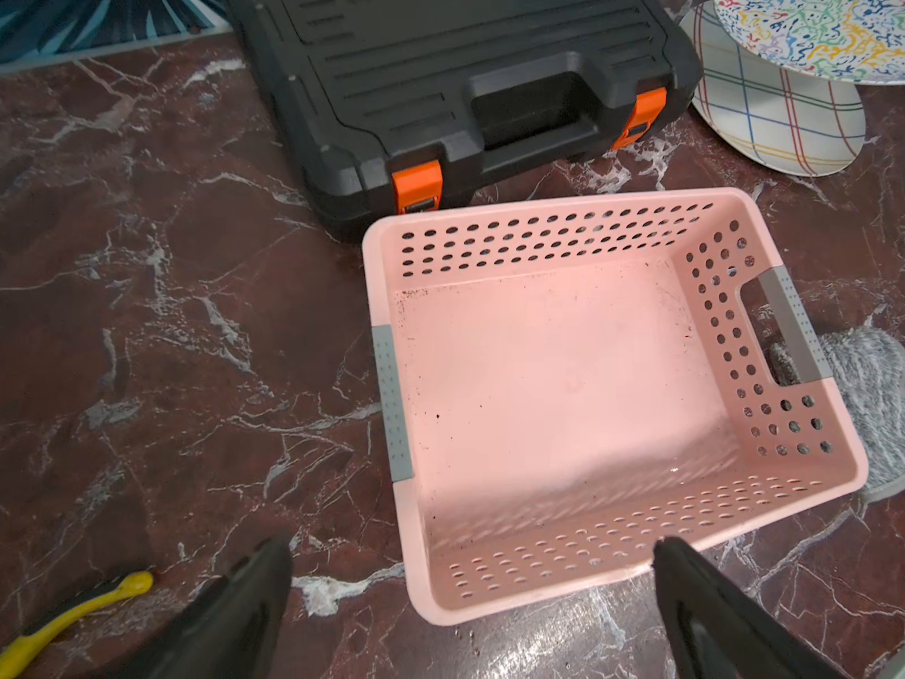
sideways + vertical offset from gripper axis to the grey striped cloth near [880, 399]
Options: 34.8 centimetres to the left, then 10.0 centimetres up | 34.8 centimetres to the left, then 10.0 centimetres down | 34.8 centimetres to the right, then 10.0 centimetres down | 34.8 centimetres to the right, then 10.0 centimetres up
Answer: 34.8 centimetres to the right, then 10.0 centimetres down
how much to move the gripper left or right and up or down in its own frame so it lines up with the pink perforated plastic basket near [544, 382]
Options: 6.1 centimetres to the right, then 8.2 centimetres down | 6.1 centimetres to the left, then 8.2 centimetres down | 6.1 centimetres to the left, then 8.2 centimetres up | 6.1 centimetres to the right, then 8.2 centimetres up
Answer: 6.1 centimetres to the right, then 8.2 centimetres down
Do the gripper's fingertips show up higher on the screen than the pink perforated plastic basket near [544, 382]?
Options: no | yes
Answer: no
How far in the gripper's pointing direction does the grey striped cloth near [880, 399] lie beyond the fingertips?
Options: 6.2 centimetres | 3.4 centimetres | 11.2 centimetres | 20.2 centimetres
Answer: 20.2 centimetres
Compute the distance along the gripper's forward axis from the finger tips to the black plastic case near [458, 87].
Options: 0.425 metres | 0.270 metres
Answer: 0.270 metres
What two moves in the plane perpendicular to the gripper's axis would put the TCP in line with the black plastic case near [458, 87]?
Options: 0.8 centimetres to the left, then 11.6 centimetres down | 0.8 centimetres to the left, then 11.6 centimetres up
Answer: 0.8 centimetres to the left, then 11.6 centimetres up
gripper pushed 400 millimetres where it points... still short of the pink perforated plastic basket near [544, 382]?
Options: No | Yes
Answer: No
